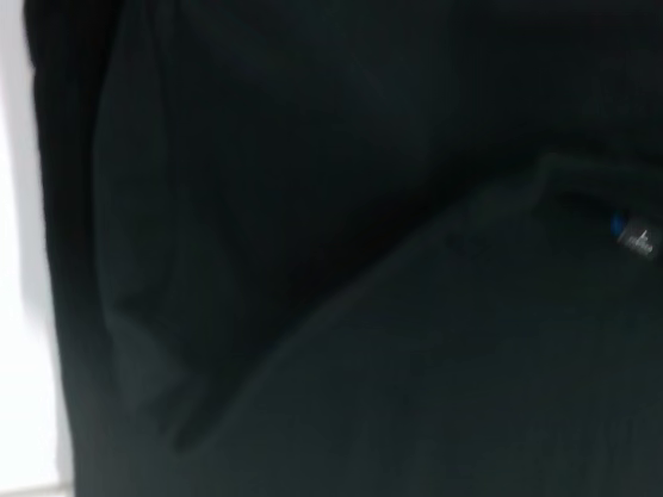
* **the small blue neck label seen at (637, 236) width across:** 14 mm
